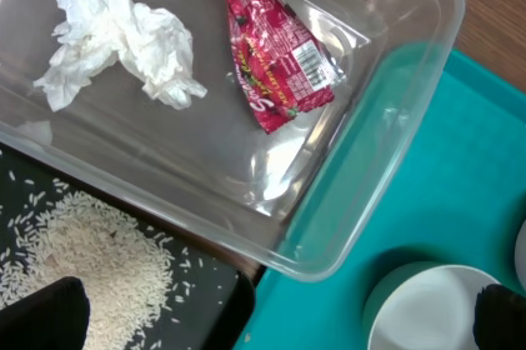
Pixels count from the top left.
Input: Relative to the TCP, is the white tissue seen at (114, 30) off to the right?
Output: No
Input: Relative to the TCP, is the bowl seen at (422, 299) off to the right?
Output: Yes
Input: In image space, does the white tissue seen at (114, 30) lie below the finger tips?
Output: No
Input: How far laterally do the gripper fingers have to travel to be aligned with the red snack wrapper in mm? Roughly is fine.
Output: right by 3
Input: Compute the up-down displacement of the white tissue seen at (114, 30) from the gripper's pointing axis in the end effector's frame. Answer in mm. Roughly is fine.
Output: up by 34
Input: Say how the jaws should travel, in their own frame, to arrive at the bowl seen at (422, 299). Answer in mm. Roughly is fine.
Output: right by 115, down by 179, forward by 177
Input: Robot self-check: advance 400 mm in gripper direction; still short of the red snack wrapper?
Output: No
